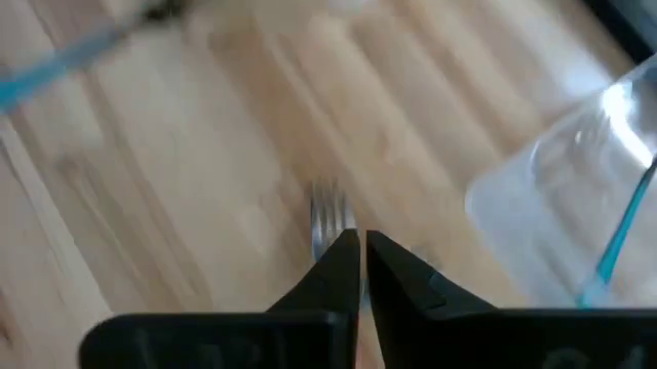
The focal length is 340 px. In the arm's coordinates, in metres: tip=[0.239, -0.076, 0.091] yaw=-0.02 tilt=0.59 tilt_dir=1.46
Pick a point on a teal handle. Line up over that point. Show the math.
Teal handle: pixel (616, 236)
Where the gripper would land: (340, 253)
Offset right in the image ~ 0.194 m
Offset up in the image ~ 0.013 m
Image right, in the arm's axes = (cos(yaw), sin(yaw)) = (cos(-0.02), sin(-0.02)) = (1.000, -0.020)
Image up, in the arm's axes = (-sin(yaw), cos(yaw)) = (0.020, 1.000)
Move = offset right * image right + offset up * image up = 0.194 * (1.000, -0.020) + 0.013 * (0.020, 1.000) = (0.194, 0.009) m
Target = tip + move = (0.239, -0.076) + (0.194, 0.009) = (0.433, -0.067) m
Length of the move = sqrt(0.194**2 + 0.009**2) = 0.194 m
Lined up already (within 0.02 m)? 0.194 >= 0.02, so no
